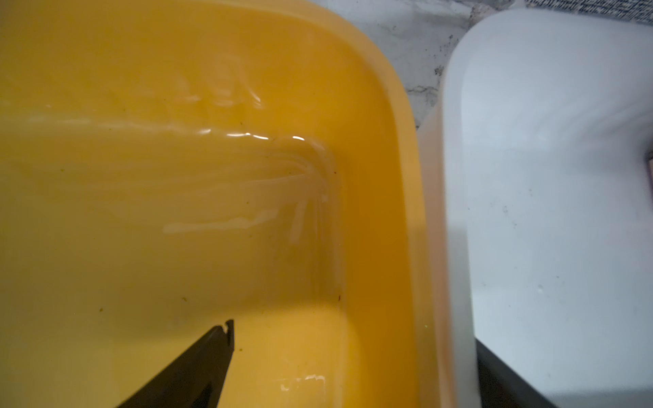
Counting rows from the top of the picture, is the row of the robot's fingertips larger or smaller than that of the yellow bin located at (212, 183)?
larger
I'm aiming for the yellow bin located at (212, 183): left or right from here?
left
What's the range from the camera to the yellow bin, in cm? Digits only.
13.3
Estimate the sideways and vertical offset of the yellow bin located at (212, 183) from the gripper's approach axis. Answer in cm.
left 7.1, up 4.0
